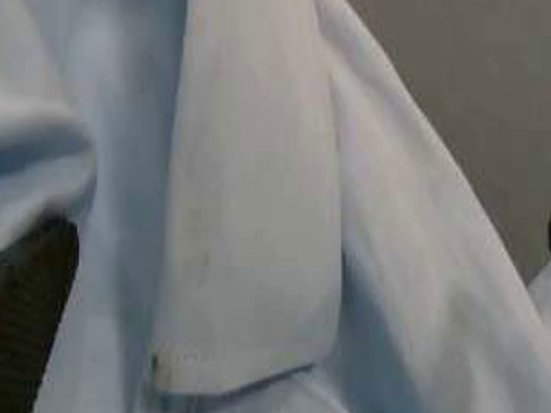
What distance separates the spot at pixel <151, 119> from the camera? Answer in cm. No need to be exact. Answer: That's 15 cm.
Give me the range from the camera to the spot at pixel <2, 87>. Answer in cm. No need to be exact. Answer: About 13 cm.
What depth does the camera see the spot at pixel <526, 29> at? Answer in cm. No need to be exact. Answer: The camera is 45 cm from the spot at pixel <526, 29>.
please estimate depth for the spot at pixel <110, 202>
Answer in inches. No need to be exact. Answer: It's about 6 in away.
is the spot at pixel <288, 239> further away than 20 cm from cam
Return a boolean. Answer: false
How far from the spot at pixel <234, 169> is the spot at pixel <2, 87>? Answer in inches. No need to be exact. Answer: They're about 2 in apart.
